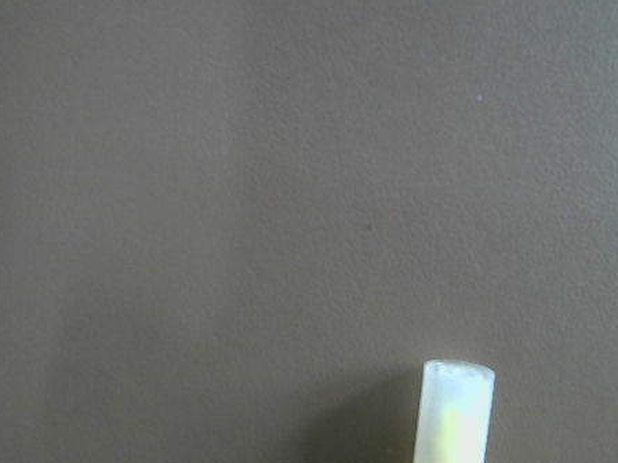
Prompt: Check: pixel x=588, y=338 nearer than 0.2 metres to camera?
(A) No
(B) Yes
Response: (B)

Prompt: What's the depth of pixel x=104, y=163 in this frame?
(A) 0.143 metres
(B) 0.083 metres
Response: (A)

Prompt: What's the depth to pixel x=375, y=148?
(A) 0.236 metres
(B) 0.386 metres
(C) 0.145 metres
Response: (C)

Prompt: Estimate the distance from the camera to pixel x=449, y=444.
(A) 0.091 metres
(B) 0.140 metres
Response: (B)

